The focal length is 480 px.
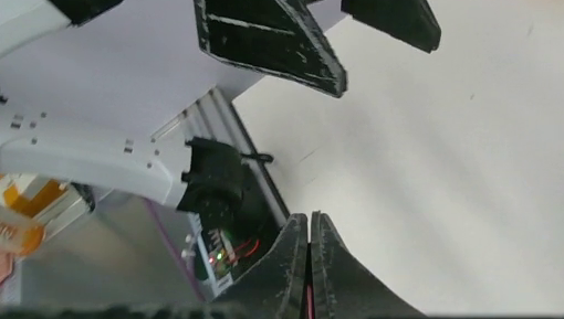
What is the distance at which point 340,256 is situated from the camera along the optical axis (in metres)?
0.10

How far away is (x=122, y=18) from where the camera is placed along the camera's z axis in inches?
28.56

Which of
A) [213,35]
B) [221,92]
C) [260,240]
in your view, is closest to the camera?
[213,35]

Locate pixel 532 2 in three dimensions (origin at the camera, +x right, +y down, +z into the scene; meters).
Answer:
(0.332, -0.208, 0.609)

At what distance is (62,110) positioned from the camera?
2.619 ft

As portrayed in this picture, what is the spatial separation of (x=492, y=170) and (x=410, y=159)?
99mm

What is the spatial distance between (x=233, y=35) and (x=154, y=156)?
1.007 feet

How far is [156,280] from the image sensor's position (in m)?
0.69

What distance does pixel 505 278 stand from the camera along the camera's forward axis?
447 millimetres

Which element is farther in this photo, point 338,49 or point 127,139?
point 338,49

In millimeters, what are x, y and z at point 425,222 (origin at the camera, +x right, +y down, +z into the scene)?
(160, 70, 522)

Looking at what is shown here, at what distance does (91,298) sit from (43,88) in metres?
0.33

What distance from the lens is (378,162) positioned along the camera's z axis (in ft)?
1.96

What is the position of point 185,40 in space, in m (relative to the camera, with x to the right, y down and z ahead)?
(-0.154, -0.192, 0.783)

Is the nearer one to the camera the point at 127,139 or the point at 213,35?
the point at 213,35

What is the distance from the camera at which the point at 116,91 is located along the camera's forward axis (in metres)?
0.81

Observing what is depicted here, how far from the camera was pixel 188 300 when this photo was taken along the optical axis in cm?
63.5

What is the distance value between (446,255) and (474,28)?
1.080 ft

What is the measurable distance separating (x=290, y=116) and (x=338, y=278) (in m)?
0.64

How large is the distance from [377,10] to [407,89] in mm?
373

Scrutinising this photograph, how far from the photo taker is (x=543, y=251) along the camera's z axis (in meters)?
0.44

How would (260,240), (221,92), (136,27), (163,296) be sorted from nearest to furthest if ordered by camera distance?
1. (260,240)
2. (163,296)
3. (136,27)
4. (221,92)

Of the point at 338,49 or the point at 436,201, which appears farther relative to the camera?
the point at 338,49
